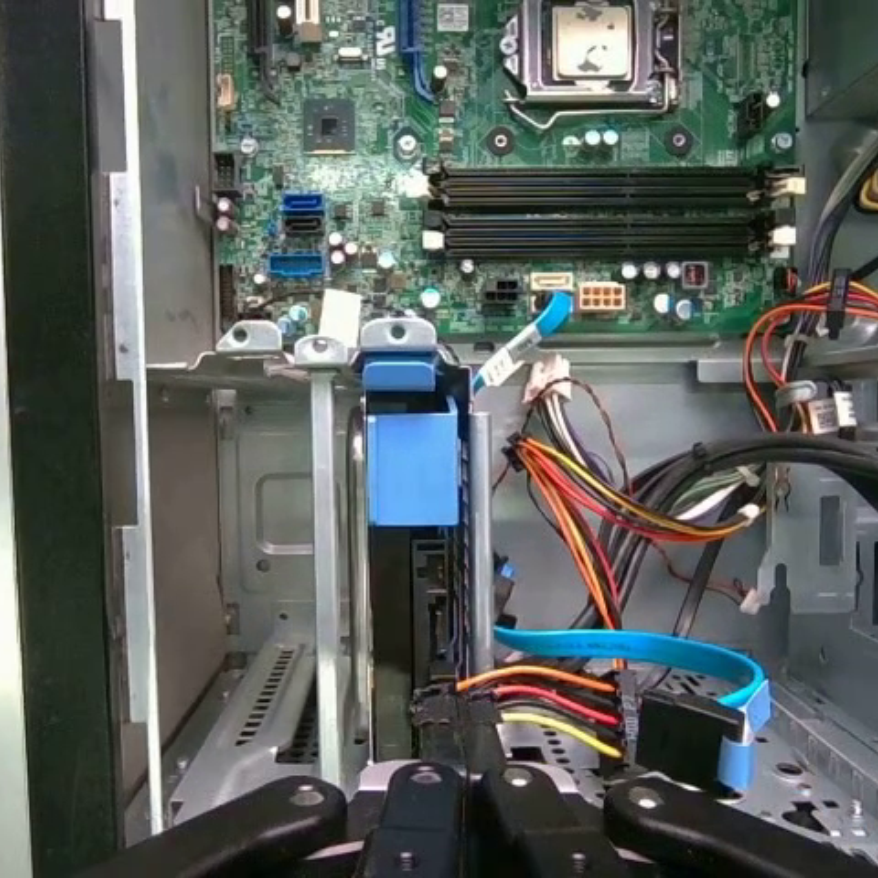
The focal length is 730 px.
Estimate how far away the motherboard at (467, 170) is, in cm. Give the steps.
Real size: about 24.3 cm
Edges: (213, 170), (794, 170)
Apparent size = 794 - 213 = 581 px
Distance = focal length * real size / apparent size = 730 * 24.3 / 581 = 30.5 cm
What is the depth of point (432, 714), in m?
0.16
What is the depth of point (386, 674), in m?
0.18
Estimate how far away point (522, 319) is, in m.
0.31
